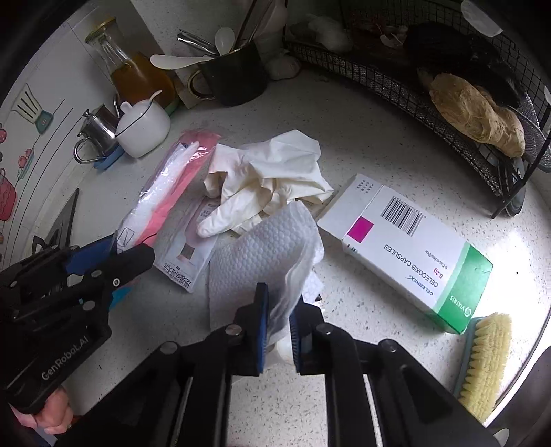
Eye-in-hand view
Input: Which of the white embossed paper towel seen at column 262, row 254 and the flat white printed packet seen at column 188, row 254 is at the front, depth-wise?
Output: the white embossed paper towel
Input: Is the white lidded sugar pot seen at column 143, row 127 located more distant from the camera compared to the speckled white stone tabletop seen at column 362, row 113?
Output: yes
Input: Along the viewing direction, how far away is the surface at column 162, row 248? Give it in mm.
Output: 190 mm
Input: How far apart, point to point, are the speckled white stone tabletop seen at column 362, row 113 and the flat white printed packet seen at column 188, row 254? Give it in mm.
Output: 240 mm
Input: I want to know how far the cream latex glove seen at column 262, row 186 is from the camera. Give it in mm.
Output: 147 mm
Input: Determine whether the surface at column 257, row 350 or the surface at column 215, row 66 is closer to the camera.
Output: the surface at column 257, row 350
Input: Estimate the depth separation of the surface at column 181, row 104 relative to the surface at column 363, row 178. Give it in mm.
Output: 184 mm
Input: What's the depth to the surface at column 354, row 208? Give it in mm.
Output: 134 mm
